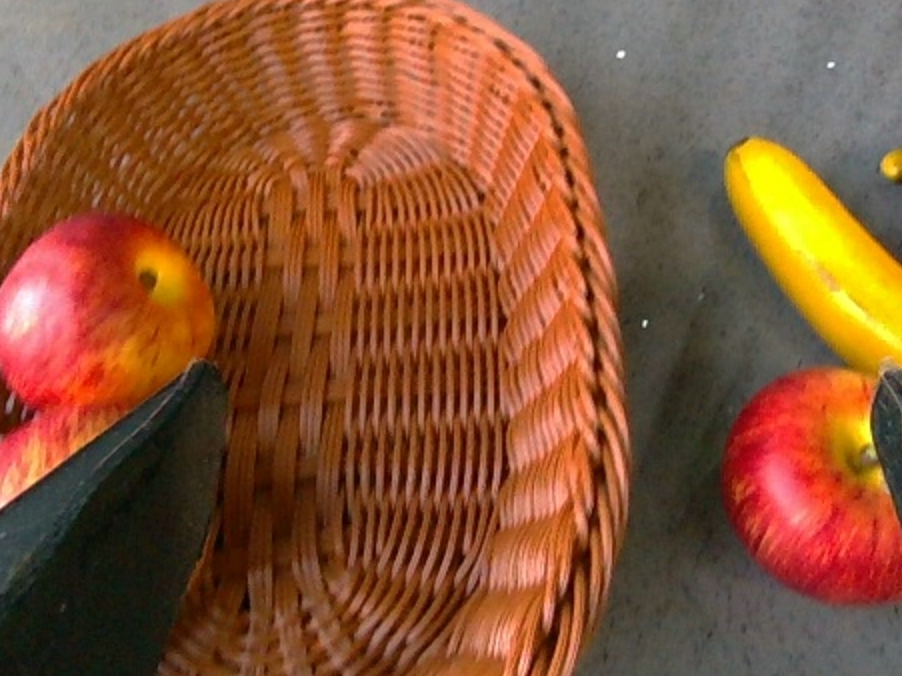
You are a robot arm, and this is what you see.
How far in front of the tool tip does the apple located at (811, 511) sit along the gripper's axis, ignoring sideways offset?
(A) 24.8 centimeters
(B) 7.8 centimeters
(C) 44.2 centimeters
(D) 13.9 centimeters
(B) 7.8 centimeters
If you want to line up with the apple located at (811, 511), is it a left or a right move?
(A) right
(B) left
(A) right
What is the depth value of the wicker basket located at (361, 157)?
(A) 74.5 centimeters
(B) 38.2 centimeters
(B) 38.2 centimeters
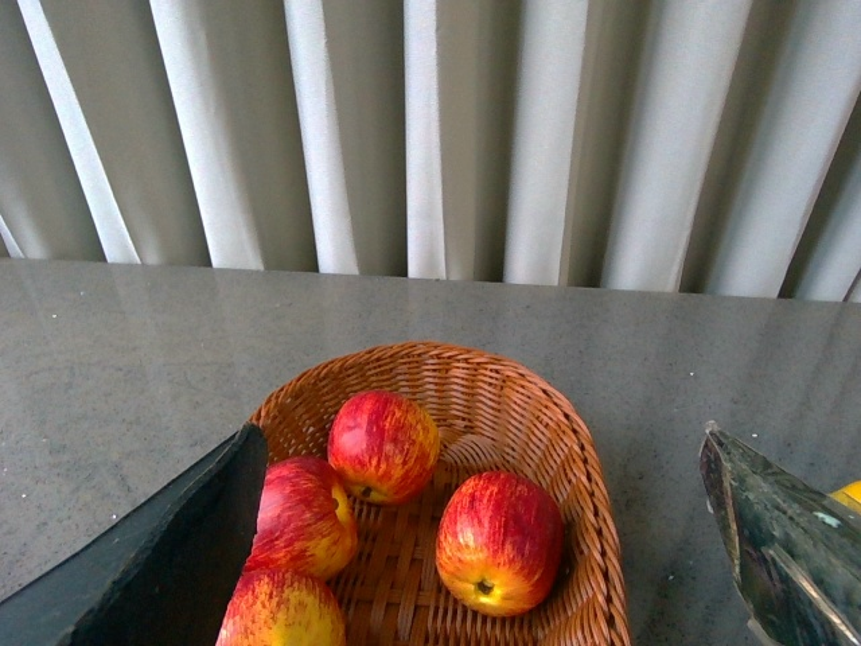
How far in front of the tool tip does the wicker basket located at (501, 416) sit along the gripper's axis, ignoring sideways offset?
(A) 14.2 centimeters
(B) 25.1 centimeters
(B) 25.1 centimeters
If you want to line up with the wicker basket, is it a left or a right move?
(A) right
(B) left
(A) right
What is the depth value of the apple located at (501, 532)?
(A) 48.5 centimeters
(B) 27.3 centimeters
(B) 27.3 centimeters
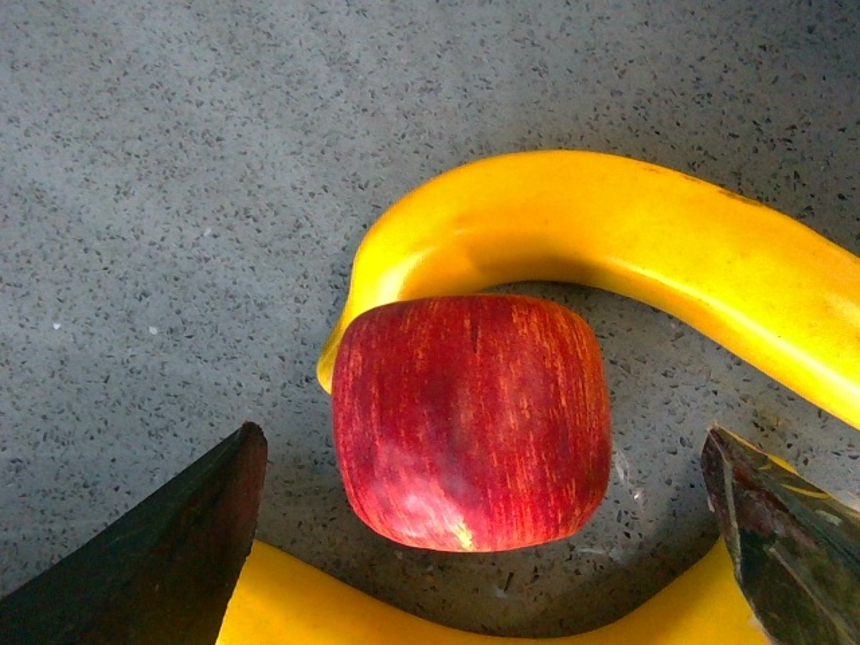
How far in front of the tool tip does the apple sit along the gripper's axis, ignoring sideways offset?
1.0 centimeters
